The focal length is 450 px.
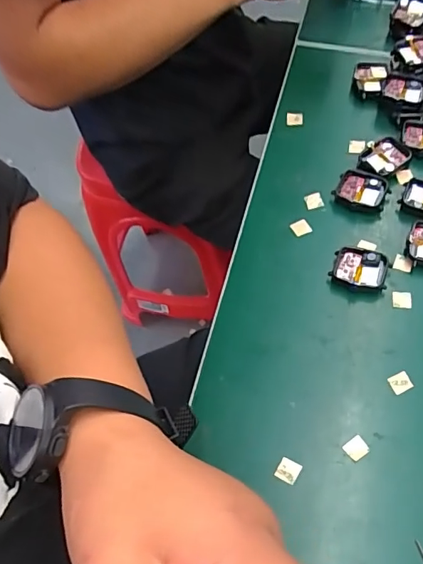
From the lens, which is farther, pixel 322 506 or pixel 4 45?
pixel 4 45

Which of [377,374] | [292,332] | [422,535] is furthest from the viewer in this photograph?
[292,332]

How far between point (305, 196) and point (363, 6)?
29.7 cm

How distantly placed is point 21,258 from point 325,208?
253 millimetres

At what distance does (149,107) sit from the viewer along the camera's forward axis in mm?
722

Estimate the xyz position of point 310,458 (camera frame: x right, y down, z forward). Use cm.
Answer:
(7.0, 12.6, 29.7)

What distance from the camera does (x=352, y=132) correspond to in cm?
49.0

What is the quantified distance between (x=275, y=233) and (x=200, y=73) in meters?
0.40

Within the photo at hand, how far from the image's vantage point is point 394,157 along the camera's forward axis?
0.45 metres

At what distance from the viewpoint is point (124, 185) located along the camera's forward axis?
32.12 inches

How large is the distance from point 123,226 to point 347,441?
77.8 cm

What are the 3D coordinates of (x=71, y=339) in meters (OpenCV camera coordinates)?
(-0.075, 0.037, 0.278)

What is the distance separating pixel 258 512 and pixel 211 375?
176mm

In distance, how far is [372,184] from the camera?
1.419ft

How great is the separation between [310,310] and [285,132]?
21.5cm

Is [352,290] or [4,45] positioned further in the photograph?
[4,45]

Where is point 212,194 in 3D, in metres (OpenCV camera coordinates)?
(0.013, -0.121, 0.780)

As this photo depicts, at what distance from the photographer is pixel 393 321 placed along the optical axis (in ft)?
1.16

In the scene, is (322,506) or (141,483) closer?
(141,483)

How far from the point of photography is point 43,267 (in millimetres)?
319

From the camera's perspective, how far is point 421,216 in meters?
0.40

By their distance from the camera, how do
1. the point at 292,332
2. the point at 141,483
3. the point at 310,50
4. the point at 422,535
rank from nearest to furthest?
the point at 141,483
the point at 422,535
the point at 292,332
the point at 310,50

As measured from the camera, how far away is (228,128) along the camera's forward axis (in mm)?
787
